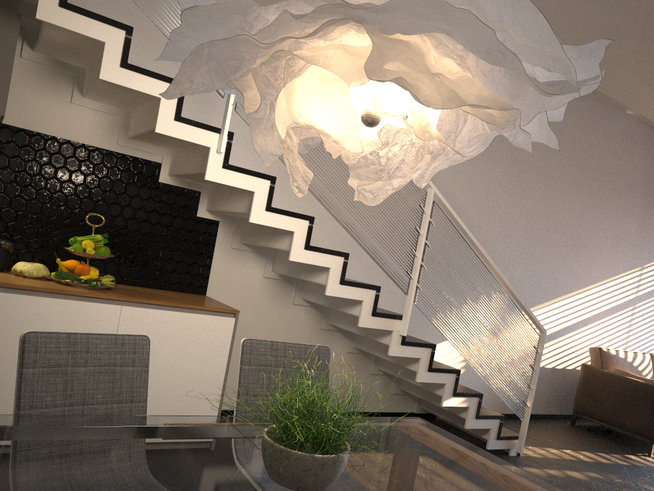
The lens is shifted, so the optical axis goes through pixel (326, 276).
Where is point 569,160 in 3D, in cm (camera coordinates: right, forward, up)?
(254, 593, 122)

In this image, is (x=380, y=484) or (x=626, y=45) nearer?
(x=380, y=484)

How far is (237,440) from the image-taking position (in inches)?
67.2

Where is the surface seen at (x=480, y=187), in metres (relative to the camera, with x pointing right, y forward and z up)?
(1.44, 5.30, 0.84)

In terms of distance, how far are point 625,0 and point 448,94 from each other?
140 inches

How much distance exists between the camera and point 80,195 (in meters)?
3.47

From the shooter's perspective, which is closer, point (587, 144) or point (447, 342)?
point (447, 342)

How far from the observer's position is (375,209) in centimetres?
351

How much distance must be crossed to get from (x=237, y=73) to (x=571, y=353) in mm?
5903

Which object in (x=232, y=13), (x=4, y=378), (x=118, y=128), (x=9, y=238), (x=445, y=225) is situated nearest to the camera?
(x=232, y=13)

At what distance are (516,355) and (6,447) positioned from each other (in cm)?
380

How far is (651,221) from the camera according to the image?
6909 mm

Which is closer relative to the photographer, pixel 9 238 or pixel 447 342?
pixel 9 238

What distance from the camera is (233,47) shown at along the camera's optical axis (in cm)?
135

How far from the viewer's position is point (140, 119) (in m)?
3.32

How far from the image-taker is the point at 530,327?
446 cm

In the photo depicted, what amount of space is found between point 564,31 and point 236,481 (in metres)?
4.47

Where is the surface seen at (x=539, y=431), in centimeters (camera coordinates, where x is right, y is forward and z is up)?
(213, 565, -155)

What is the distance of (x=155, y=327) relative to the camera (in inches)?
127

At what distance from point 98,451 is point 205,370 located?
6.52 ft

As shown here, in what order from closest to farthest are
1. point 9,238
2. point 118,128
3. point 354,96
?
point 354,96 → point 9,238 → point 118,128

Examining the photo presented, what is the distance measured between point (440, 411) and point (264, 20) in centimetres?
420

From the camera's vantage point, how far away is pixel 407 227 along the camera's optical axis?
3670mm
